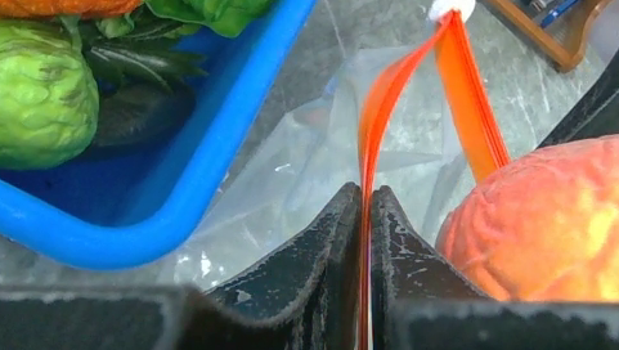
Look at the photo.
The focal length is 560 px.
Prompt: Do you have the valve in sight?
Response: No

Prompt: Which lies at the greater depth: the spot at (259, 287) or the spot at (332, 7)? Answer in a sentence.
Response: In this photo, of the spot at (259, 287) and the spot at (332, 7), the more distant one is the spot at (332, 7).

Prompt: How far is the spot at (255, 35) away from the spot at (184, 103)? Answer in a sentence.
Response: In the real scene, the spot at (255, 35) and the spot at (184, 103) are separated by 74 mm, point to point.

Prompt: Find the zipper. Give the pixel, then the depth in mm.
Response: (462, 94), 175 mm

